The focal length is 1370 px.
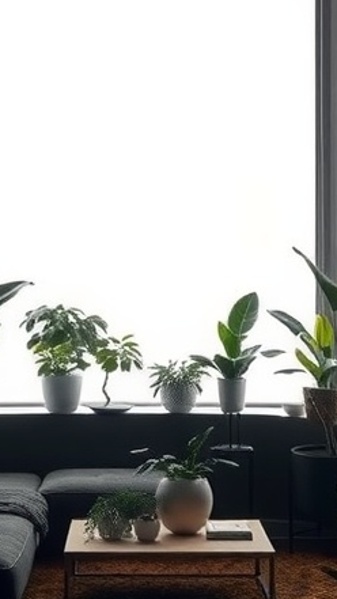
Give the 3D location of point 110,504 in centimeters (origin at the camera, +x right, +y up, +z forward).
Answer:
(-22, -79, 538)

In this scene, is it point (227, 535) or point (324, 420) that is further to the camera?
point (324, 420)

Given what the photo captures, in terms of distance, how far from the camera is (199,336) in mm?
7256

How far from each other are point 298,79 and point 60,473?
7.85 ft

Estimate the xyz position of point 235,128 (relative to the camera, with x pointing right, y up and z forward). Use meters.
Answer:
(0.36, 0.91, 7.25)

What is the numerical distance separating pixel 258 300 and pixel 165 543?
6.25ft

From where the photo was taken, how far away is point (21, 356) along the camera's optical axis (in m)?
7.17

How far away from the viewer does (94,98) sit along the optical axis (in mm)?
7235

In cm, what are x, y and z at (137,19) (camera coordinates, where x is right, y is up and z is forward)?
(-16, 150, 726)

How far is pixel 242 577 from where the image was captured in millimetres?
5906

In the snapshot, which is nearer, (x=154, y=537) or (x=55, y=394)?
(x=154, y=537)

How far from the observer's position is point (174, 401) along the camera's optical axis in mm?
6955

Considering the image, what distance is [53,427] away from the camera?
701 cm

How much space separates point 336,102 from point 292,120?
0.25m

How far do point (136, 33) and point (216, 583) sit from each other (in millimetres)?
2971

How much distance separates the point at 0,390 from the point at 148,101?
1.72 metres

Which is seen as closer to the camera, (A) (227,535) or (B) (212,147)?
(A) (227,535)

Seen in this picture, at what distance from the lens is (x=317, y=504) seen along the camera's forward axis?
6367 millimetres

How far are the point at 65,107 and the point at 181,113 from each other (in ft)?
2.02

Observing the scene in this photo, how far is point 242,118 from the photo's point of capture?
7.24 meters

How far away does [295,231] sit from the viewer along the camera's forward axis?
7222 mm
